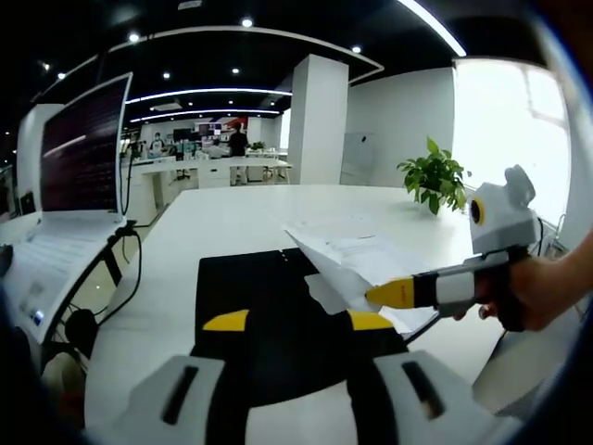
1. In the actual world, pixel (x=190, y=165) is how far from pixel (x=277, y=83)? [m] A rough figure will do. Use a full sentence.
In the real scene, pixel (x=190, y=165) and pixel (x=277, y=83) are separated by 3.8 m, point to point.
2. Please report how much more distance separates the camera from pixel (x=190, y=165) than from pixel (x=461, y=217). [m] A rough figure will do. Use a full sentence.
From the camera, pixel (x=190, y=165) is more distant than pixel (x=461, y=217) by 1.3 m.
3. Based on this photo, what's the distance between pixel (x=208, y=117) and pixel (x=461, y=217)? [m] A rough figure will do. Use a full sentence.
A string stretched from pixel (x=208, y=117) to pixel (x=461, y=217) would measure 7.4 m.
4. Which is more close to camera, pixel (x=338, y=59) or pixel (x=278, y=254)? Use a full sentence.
In this photo, of pixel (x=338, y=59) and pixel (x=278, y=254), the one closer to the camera is pixel (x=278, y=254).
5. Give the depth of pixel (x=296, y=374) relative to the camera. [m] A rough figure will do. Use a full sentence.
Pixel (x=296, y=374) is at a depth of 0.2 m.
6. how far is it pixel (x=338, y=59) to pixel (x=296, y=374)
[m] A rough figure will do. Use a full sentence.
Going straight from pixel (x=338, y=59) to pixel (x=296, y=374) covers 3.9 m.
